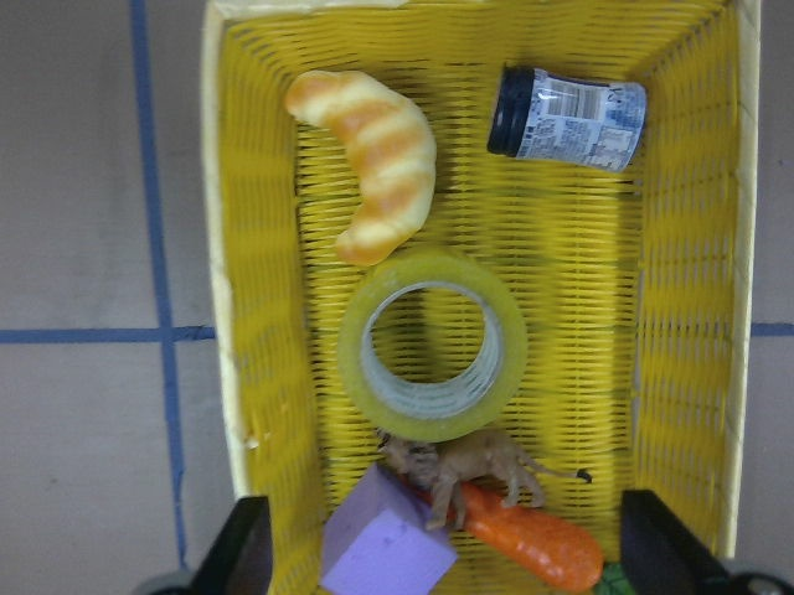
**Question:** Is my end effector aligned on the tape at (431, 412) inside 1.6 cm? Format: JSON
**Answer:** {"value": false}

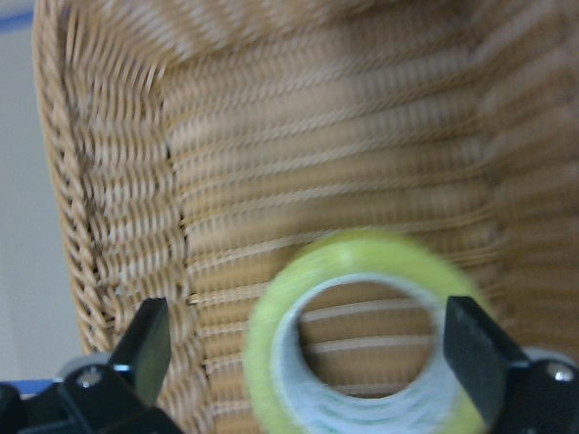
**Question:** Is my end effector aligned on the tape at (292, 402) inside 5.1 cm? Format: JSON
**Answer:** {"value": false}

